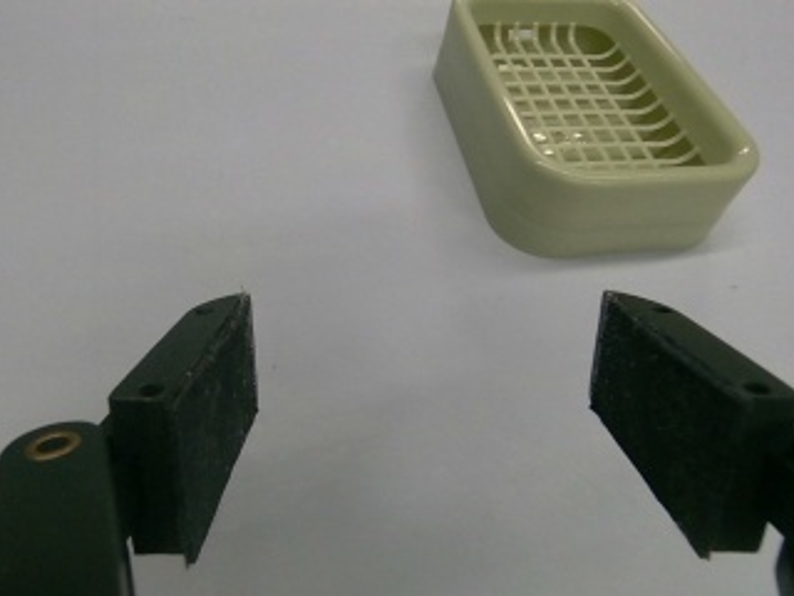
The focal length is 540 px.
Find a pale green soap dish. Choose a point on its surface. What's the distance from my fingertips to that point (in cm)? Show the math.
Where the fingertips would meet: pixel (415, 334), depth ~ 11.4 cm
Pale green soap dish: pixel (609, 150), depth ~ 19.7 cm
Forward = object depth - fingertip depth = 19.7 - 11.4 = 8.3 cm
Right of the fingertips ~ 7.8 cm
Down from the fingertips ~ -6.2 cm
Distance = sqrt(forward**2 + right**2 + down**2) = sqrt(8.3**2 + 7.8**2 + (-6.2)**2) = 13.0 cm
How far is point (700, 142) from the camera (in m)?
0.192
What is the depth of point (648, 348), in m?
0.085
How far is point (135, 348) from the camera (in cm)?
15.3
